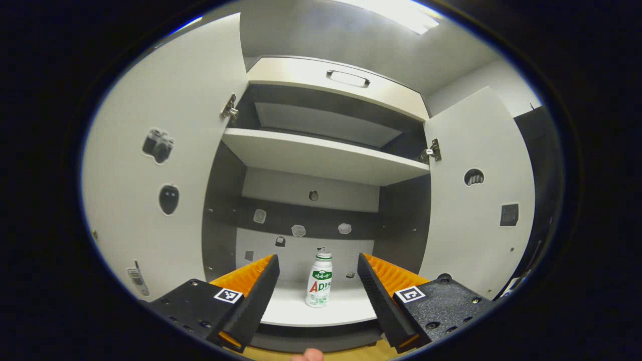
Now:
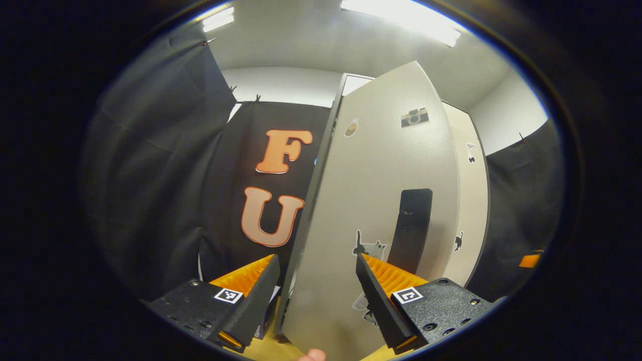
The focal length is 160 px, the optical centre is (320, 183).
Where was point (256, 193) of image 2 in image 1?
hidden
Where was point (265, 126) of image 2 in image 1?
hidden
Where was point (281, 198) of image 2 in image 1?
hidden
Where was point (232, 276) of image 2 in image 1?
on the gripper
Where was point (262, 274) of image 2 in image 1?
on the gripper
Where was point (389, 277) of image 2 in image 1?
on the gripper
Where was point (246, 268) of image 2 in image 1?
on the gripper
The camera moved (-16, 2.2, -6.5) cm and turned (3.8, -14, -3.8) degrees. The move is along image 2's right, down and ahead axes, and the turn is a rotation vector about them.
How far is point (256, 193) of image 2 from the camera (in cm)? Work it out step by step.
In image 1: hidden, so can't triangulate
Estimated depth ≈ 76.9 cm
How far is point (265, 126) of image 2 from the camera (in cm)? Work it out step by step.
In image 1: hidden, so can't triangulate
Estimated depth ≈ 90.2 cm
